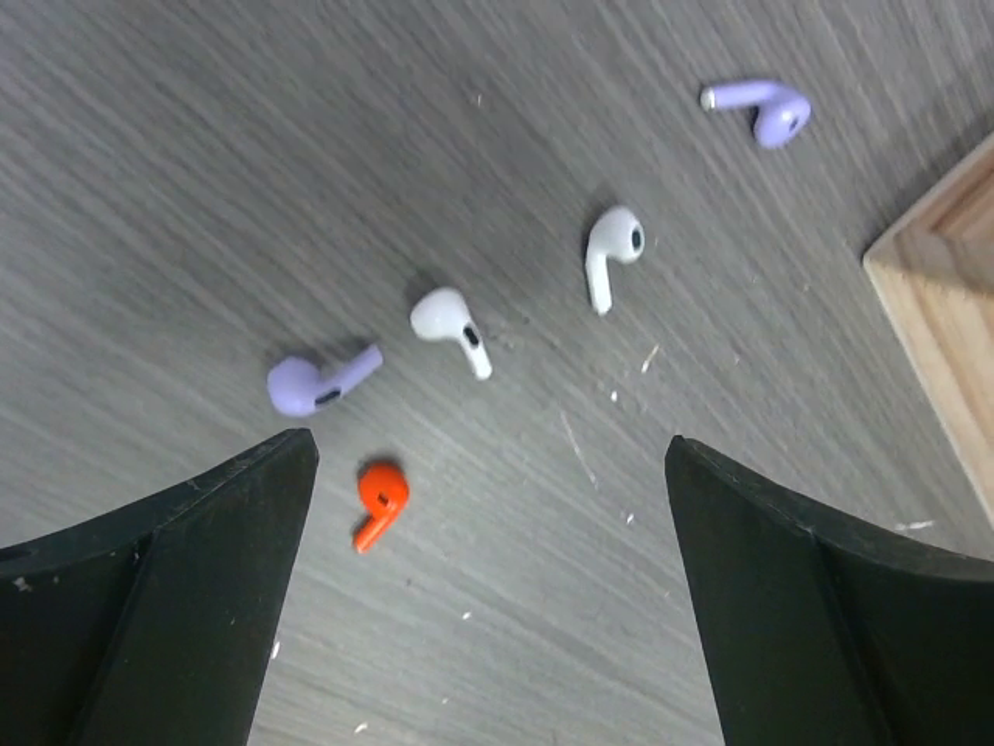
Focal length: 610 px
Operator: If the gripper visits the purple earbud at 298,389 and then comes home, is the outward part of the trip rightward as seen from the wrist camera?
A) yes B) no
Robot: B)
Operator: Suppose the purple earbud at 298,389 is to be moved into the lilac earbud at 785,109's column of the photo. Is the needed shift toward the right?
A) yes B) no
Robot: A)
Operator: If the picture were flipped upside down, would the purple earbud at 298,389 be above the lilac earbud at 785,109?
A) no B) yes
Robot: B)
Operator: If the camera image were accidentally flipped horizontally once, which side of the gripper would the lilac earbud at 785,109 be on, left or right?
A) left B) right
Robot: A)
